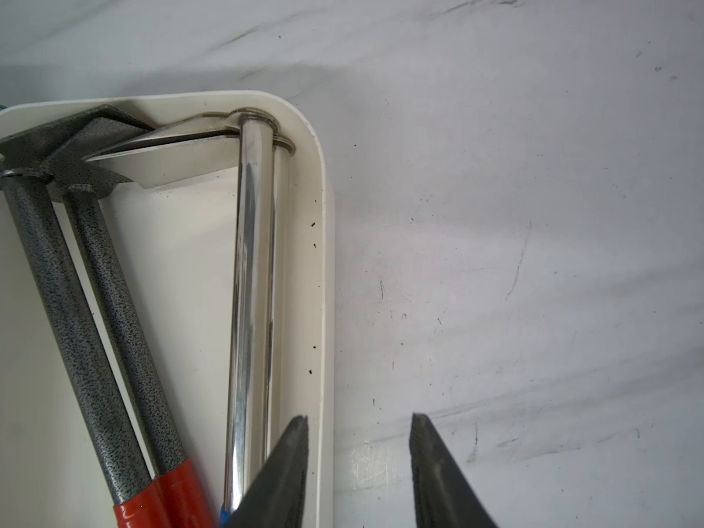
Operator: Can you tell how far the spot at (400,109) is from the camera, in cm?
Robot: 25.4 centimetres.
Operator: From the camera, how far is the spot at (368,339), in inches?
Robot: 9.6 inches.
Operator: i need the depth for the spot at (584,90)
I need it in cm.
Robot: 23.9 centimetres.
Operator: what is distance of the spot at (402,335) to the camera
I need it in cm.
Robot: 24.1 centimetres.
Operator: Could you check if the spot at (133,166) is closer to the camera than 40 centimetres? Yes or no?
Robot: Yes.
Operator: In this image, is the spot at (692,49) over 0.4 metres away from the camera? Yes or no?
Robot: No.
